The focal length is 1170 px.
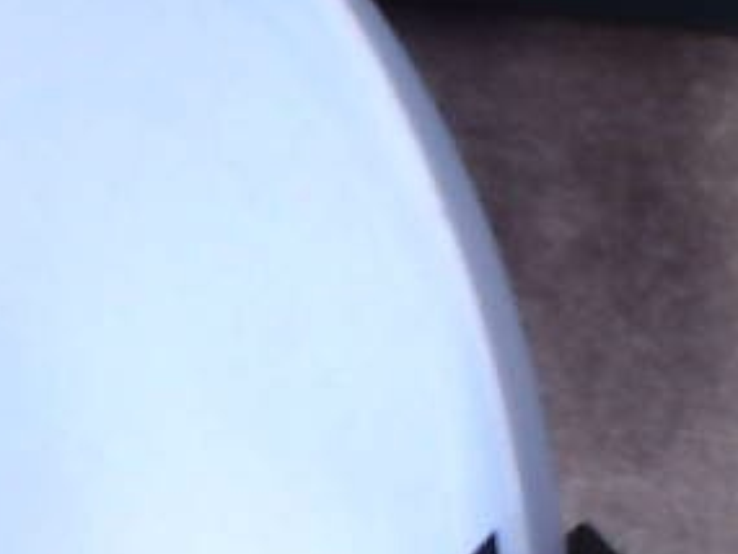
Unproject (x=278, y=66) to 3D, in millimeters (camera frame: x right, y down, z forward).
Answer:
(-10, -23, 133)

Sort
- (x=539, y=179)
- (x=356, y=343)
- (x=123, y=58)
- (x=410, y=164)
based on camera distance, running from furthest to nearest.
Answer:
(x=539, y=179), (x=123, y=58), (x=356, y=343), (x=410, y=164)

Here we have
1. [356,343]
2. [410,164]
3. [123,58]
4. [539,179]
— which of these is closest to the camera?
[410,164]

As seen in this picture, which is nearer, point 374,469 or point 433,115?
point 433,115

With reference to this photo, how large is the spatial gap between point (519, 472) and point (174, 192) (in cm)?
7.8

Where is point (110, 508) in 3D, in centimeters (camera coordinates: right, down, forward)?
(-3.8, 3.5, 18.4)

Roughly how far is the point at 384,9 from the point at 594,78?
0.142 ft

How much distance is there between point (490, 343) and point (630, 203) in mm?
101

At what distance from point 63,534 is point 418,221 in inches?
4.79

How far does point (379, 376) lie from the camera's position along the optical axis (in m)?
0.13

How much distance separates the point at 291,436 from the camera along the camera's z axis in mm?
149

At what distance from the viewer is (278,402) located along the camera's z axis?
150mm

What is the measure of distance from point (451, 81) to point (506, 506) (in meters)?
0.12

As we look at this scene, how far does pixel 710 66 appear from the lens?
7.11 inches

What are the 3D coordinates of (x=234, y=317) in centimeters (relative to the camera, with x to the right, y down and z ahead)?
(-1.7, 0.5, 15.4)

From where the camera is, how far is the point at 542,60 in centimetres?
19.6

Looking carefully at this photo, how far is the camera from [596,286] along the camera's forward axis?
189mm

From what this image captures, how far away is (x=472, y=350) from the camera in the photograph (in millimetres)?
92

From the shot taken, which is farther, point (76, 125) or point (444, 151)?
point (76, 125)

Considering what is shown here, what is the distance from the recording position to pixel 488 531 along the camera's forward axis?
0.12m

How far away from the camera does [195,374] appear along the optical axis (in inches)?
6.40

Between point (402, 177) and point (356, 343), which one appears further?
point (356, 343)

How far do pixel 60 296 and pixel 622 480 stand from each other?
0.09m
